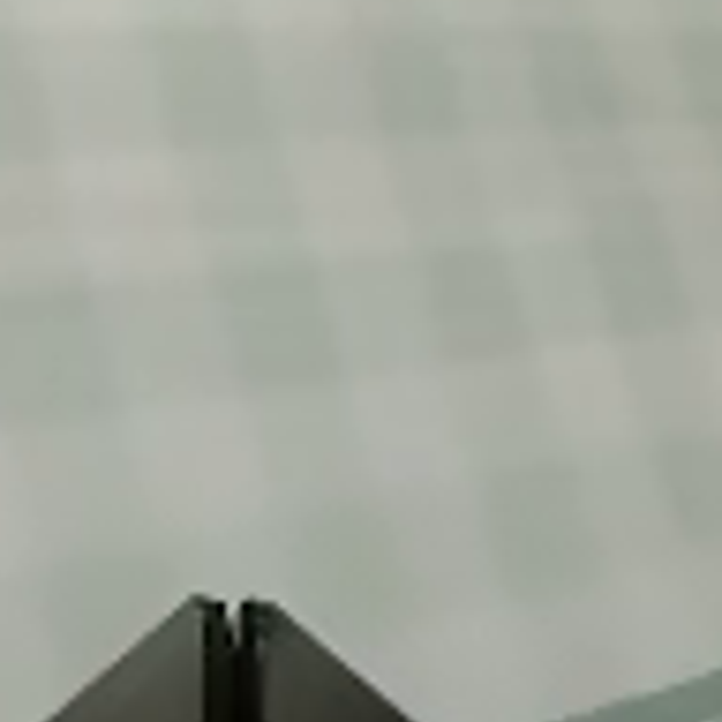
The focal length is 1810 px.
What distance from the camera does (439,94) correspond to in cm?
59.6

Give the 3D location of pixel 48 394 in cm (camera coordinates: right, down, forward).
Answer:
(-8.3, 0.9, 47.6)

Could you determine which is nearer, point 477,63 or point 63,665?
point 63,665

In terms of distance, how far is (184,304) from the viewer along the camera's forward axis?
1.675ft

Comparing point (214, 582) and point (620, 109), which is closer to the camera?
point (214, 582)

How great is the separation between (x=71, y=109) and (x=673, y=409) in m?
0.232

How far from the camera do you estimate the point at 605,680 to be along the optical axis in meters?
0.559

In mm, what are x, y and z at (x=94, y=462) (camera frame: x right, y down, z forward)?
(-71, 27, 478)

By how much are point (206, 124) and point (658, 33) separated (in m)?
0.210

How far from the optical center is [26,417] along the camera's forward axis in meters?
0.470

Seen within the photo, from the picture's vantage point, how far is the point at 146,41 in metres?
0.531

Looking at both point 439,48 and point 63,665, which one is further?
point 439,48

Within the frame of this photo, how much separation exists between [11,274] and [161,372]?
0.050m

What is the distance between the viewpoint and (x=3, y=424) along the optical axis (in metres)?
0.466

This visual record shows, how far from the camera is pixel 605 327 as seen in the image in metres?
0.608

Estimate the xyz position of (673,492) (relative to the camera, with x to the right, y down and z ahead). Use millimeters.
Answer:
(103, 44, 603)

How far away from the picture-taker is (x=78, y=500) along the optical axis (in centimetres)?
47.2

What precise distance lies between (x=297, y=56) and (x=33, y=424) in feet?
0.524

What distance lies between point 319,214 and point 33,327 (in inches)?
4.27

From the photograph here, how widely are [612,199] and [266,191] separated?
0.474ft

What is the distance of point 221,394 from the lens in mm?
509
